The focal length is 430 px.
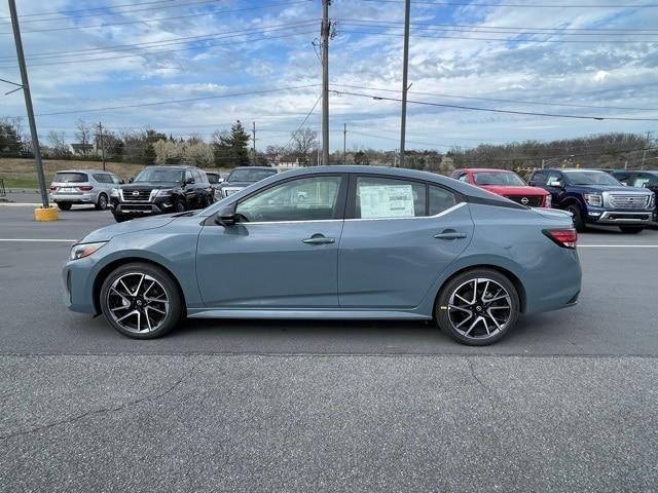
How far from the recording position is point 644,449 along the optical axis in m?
2.45

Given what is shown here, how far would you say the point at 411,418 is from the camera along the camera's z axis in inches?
109

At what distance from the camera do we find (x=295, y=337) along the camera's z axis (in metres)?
4.07

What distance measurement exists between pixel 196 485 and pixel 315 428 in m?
0.75

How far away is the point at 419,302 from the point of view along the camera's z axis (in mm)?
3902

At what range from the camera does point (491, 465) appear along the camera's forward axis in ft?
7.61

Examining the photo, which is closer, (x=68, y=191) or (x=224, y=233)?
(x=224, y=233)

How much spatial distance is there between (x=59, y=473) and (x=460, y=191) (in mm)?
3575

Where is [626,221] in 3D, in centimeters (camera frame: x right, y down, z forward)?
(785, -66, 1139)

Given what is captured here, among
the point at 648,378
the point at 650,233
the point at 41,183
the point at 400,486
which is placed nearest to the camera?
the point at 400,486

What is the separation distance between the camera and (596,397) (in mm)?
3002

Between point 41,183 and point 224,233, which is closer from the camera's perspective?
point 224,233

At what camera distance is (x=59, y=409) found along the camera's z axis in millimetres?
2832

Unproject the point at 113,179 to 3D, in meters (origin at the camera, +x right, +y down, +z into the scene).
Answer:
(-10.26, -3.21, 20.56)

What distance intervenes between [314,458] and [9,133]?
97901 mm

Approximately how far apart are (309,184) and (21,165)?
265 feet

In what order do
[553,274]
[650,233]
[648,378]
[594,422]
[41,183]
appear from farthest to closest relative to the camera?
[41,183] → [650,233] → [553,274] → [648,378] → [594,422]

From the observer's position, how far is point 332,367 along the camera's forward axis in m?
3.47

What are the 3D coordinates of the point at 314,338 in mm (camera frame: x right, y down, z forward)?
(-140, 863, 4051)

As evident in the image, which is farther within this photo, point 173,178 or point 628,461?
point 173,178

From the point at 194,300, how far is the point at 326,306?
3.96 ft

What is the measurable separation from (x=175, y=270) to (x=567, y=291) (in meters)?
3.57

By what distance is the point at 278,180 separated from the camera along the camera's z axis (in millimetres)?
3998
